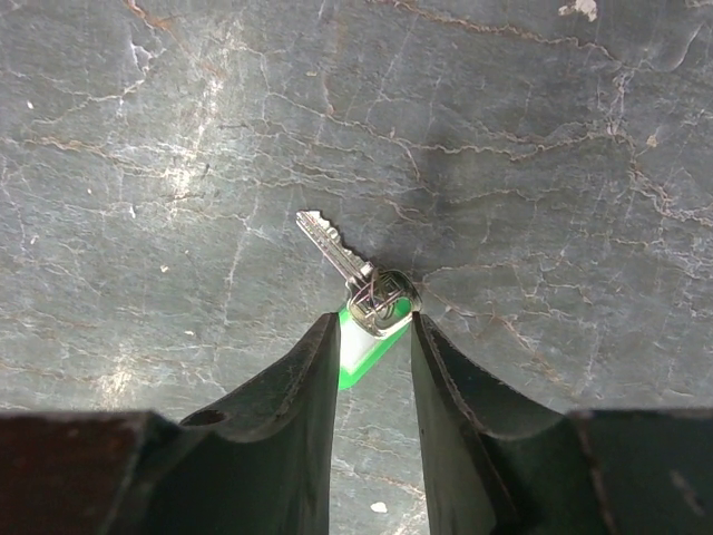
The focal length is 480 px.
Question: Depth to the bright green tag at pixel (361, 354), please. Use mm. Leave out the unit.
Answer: 174

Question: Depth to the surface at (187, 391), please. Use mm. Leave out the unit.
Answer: 189

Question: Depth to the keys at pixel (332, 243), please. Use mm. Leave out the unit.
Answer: 162

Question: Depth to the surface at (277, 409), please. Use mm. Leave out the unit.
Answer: 78

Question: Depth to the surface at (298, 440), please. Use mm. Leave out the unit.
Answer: 72

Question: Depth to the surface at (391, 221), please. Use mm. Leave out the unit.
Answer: 159

